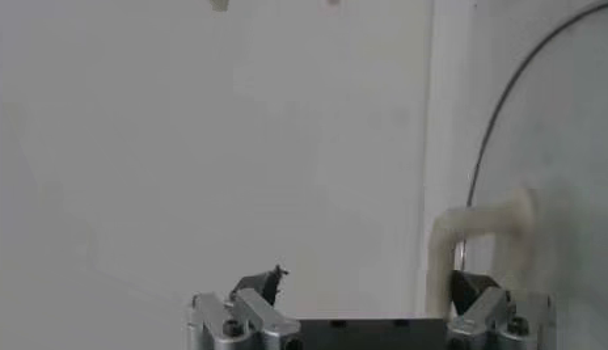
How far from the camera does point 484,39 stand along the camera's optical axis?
0.338m

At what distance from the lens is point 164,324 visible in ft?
1.716

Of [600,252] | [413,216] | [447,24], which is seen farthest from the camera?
[413,216]

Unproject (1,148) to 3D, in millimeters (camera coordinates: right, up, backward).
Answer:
(-345, 30, -522)

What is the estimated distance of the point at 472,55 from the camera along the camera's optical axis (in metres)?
0.364

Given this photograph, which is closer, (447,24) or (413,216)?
(447,24)

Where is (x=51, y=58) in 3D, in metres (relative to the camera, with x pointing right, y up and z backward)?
(-0.291, 0.135, -0.523)

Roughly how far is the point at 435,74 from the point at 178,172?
321 millimetres

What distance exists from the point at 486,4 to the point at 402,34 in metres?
0.189

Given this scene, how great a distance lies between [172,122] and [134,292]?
205 mm

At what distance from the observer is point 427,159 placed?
1.636 feet

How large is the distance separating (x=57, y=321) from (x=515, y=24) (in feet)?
1.849

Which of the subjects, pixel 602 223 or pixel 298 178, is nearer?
pixel 602 223

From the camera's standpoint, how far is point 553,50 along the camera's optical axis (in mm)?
234

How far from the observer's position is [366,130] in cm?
52.4

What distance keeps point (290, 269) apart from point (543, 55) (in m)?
0.375

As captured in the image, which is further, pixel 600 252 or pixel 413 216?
pixel 413 216

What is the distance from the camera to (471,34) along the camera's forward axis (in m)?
0.370

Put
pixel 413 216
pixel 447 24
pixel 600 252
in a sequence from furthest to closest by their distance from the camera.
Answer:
pixel 413 216
pixel 447 24
pixel 600 252

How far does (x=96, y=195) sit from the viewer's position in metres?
0.522

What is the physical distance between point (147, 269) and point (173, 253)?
0.035 m

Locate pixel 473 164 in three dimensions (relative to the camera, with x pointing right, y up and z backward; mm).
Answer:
(142, 9, -350)

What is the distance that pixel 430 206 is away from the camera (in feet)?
1.570
